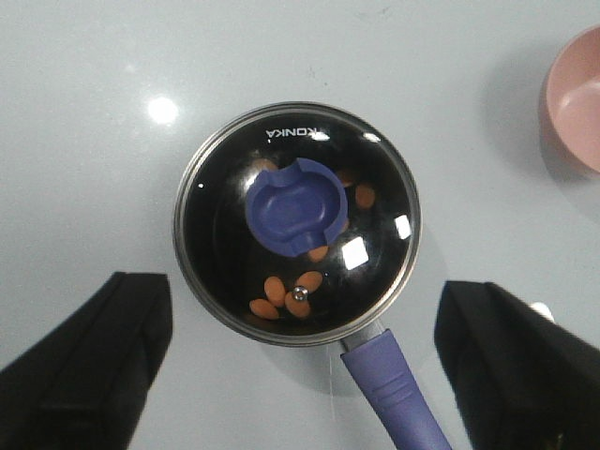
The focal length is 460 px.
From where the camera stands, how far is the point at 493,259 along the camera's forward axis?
394mm

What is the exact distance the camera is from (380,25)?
0.434 metres

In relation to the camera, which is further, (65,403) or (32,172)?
(32,172)

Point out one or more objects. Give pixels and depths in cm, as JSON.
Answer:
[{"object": "ham", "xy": [281, 293], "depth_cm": 30.7}, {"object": "lid", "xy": [297, 223], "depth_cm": 27.4}]

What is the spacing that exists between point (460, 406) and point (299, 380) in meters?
0.312

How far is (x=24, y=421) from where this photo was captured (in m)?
0.063

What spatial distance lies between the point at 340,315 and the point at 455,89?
238 millimetres

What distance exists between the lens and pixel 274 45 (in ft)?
1.425

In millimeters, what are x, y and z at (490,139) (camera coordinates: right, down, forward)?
(168, -57, 409)

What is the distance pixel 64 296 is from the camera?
39.9 centimetres

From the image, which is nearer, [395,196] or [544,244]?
[395,196]

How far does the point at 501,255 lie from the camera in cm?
39.4

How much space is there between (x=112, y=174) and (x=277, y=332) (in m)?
0.219

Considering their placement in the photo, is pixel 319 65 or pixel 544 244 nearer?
pixel 544 244

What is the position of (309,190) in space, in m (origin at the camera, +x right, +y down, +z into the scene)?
(0.005, -0.008, 0.279)

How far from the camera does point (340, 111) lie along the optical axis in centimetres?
33.3

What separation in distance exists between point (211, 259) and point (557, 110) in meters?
0.309

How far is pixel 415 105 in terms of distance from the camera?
41.8 cm
